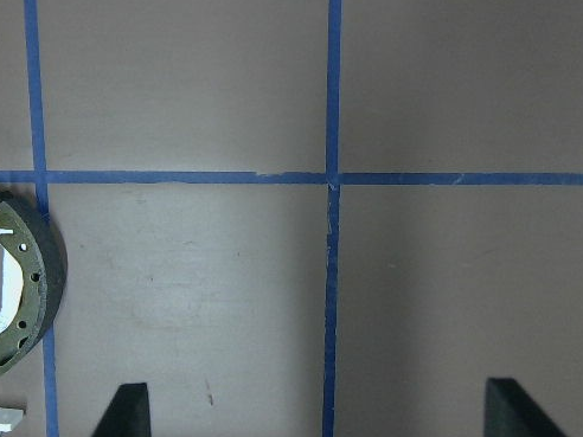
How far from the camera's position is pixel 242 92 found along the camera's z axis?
0.44 m

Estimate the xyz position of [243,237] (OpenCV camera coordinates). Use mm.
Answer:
(-40, 16, 457)

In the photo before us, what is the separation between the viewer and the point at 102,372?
473 mm

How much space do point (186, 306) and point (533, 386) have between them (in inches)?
12.16

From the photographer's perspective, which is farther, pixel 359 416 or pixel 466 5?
pixel 359 416

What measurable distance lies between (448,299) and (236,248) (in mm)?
185

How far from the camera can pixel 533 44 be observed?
1.440 feet

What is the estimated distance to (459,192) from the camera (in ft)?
1.50

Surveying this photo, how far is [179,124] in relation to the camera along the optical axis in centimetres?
43.8

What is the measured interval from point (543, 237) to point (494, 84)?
0.440 feet

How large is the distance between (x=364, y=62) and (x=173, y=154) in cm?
17.0

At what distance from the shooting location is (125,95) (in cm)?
43.2

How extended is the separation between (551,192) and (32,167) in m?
0.43

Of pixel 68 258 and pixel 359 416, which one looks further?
pixel 359 416

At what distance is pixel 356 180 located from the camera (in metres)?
0.45

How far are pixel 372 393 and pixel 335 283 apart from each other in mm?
104

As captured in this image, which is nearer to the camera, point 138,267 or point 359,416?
point 138,267

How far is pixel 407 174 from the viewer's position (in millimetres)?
454

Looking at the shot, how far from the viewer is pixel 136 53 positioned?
42.7 centimetres

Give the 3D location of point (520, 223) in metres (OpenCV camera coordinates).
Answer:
(0.190, 0.004, 0.465)

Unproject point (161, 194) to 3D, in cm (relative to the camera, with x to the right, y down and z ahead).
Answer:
(-10.7, -2.0, 44.7)
